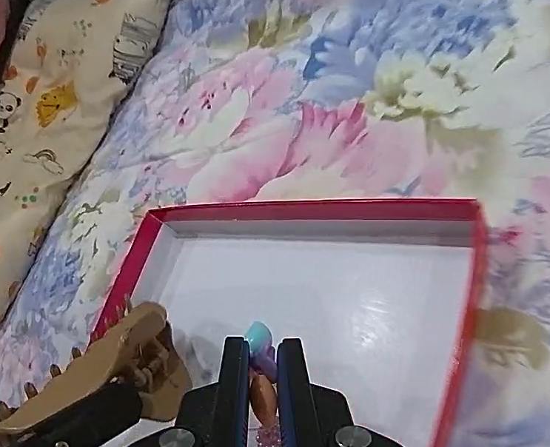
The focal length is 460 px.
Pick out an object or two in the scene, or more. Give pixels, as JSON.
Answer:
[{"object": "bead bracelet", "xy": [262, 388]}]

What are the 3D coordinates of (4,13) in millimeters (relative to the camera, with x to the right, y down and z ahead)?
(-374, -297, 506)

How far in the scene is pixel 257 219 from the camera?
0.253 meters

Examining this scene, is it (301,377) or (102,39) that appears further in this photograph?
(102,39)

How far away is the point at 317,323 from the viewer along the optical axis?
21.5cm

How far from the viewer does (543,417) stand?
137mm

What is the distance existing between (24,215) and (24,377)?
17.5cm

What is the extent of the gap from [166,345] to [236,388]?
10.4cm

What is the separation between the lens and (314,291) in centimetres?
22.5

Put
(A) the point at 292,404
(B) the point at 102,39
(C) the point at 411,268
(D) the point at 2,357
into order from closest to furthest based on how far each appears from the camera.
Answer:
(A) the point at 292,404
(C) the point at 411,268
(D) the point at 2,357
(B) the point at 102,39

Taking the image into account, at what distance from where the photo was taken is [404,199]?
0.623ft

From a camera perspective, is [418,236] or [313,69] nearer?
[418,236]

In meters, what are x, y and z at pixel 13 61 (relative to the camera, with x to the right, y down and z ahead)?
(-0.365, -0.232, 0.537)

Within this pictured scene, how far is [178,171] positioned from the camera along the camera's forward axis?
1.160ft

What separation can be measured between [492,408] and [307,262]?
12.0 cm

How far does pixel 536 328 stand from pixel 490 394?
31mm

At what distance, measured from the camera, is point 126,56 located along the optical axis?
0.476 m

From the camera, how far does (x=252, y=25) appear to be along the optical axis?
1.263 feet
